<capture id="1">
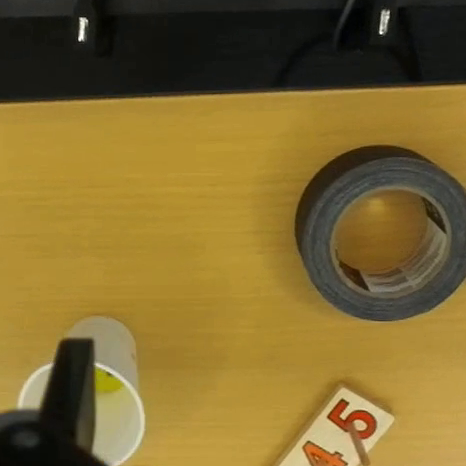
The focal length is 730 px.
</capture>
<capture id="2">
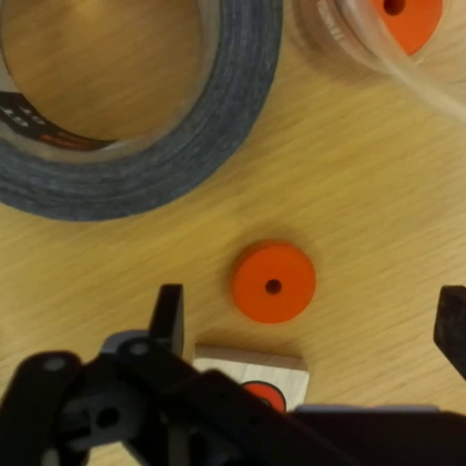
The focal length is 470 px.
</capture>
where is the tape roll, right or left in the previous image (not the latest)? right
